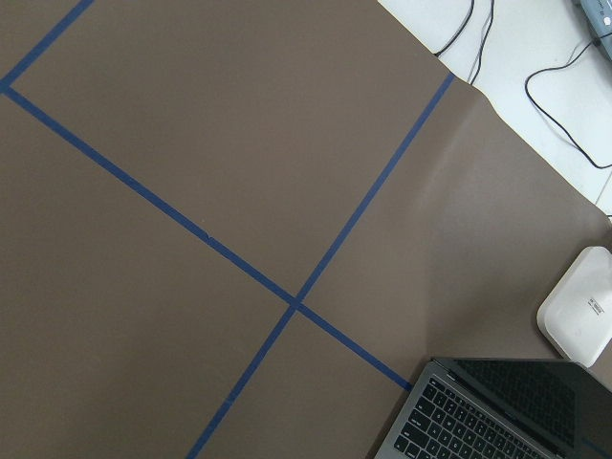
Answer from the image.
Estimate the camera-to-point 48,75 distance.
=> 19.0 inches
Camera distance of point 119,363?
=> 19.1 inches
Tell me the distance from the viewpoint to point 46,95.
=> 18.9 inches
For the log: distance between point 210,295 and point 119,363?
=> 4.8 inches
